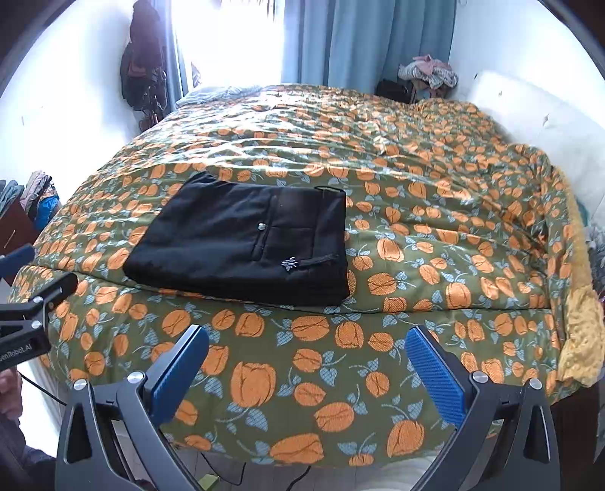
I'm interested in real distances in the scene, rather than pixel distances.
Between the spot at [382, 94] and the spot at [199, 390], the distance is one hundred inches.
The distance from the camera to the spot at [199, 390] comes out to eight inches.
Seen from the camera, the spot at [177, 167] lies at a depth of nineteen inches.
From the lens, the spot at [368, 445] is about seven inches away.
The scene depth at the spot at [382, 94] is seventy-one inches.
